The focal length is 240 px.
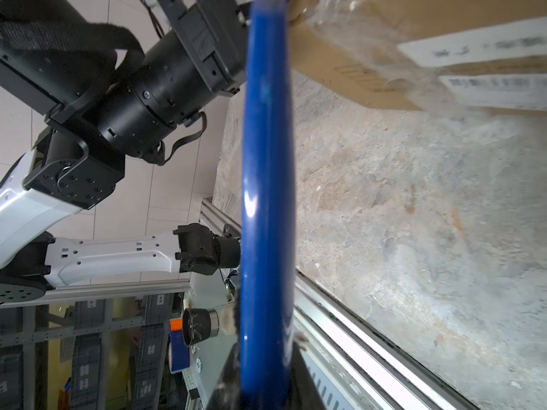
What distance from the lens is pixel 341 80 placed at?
233 mm

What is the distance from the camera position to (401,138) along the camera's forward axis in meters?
0.28

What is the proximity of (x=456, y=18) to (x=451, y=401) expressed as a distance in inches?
10.85

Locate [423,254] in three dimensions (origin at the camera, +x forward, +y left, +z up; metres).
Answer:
(0.250, -0.153, -0.049)

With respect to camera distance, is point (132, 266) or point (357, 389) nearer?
point (357, 389)

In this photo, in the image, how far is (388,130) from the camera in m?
0.30

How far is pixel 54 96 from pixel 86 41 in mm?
46

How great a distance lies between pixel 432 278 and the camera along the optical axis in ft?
0.79

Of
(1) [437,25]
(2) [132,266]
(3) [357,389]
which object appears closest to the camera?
(1) [437,25]

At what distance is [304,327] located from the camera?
0.36 metres

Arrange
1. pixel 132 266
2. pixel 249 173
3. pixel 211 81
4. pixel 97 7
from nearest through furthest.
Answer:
pixel 249 173 → pixel 211 81 → pixel 132 266 → pixel 97 7

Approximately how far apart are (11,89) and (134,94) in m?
0.08

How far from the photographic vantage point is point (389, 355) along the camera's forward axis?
26.3 cm

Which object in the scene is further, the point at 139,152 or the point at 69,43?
the point at 139,152

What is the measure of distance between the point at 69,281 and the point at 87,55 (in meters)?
0.33

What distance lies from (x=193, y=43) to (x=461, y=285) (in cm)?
28.7

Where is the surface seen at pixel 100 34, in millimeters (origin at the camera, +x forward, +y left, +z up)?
(168, 122, 112)

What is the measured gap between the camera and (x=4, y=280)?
280 mm

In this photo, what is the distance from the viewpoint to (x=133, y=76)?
19.1 cm

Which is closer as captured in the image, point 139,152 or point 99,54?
point 99,54

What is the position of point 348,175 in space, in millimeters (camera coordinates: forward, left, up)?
(334, -101, 36)

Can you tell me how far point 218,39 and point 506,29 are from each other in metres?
0.14

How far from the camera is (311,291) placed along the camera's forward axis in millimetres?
361
